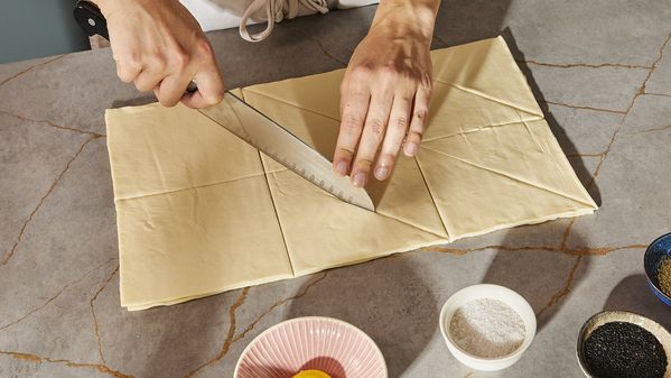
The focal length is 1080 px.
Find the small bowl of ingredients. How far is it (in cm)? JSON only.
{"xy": [487, 326], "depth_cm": 91.1}
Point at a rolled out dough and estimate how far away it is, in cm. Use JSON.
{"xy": [308, 229], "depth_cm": 99.0}
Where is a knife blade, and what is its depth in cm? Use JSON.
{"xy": [283, 148], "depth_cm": 97.7}
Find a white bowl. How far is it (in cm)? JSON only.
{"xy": [493, 295], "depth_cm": 92.3}
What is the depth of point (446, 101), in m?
1.09
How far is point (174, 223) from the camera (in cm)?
99.7
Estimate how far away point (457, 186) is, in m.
1.02
